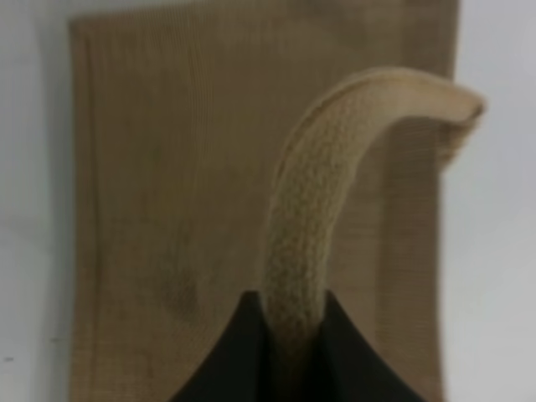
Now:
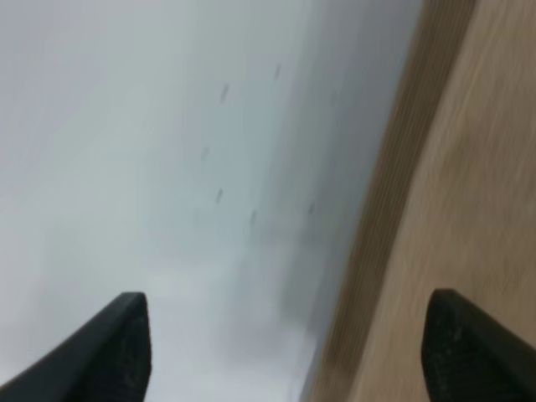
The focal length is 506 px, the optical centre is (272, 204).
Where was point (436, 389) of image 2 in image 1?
on the gripper
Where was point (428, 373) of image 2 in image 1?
on the gripper
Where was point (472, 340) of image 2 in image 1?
on the gripper
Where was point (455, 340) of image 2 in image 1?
on the gripper
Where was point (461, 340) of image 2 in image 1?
on the gripper
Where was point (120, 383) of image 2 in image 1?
on the gripper
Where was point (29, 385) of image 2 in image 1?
on the gripper
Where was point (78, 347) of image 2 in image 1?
on the gripper
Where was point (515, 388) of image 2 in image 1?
on the gripper
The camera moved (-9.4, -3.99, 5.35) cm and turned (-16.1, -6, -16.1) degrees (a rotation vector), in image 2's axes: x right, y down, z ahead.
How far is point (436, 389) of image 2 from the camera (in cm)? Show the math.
Same point in image 1: it moves with the camera, so can't triangulate
Depth by eye: about 11.6 cm
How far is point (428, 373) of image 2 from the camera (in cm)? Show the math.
Same point in image 1: it moves with the camera, so can't triangulate
Depth by eye: about 12.1 cm
